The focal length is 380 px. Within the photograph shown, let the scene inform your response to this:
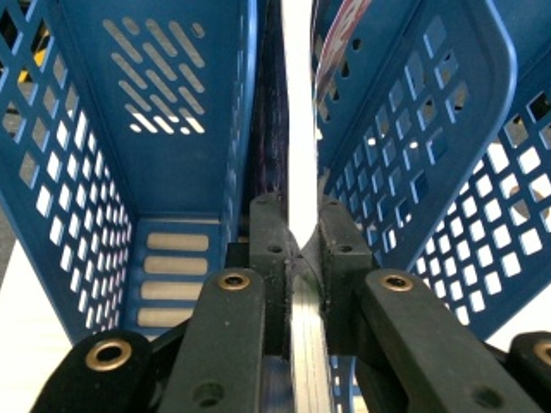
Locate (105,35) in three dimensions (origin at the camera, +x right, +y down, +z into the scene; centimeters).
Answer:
(-8.5, -8.6, 18.4)

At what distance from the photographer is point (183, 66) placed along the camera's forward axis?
206 mm

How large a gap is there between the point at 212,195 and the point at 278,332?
26.5 cm

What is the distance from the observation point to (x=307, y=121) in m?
0.10

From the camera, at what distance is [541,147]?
8.17 inches

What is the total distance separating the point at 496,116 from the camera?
12.5cm

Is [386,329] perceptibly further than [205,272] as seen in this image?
No

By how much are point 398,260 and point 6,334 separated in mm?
318

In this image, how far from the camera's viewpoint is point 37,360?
0.30 metres

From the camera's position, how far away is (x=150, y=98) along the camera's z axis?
0.740 ft

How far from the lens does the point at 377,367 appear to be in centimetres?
7.3

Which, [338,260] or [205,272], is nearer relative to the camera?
[338,260]

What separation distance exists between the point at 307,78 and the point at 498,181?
0.632ft

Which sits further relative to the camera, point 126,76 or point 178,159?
point 178,159

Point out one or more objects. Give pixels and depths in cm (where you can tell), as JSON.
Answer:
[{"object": "file rack", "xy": [183, 110], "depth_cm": 23.6}, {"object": "magazine", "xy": [295, 121]}]

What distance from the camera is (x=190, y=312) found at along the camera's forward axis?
33.2 cm

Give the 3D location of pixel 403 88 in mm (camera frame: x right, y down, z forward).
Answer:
(64, -59, 188)
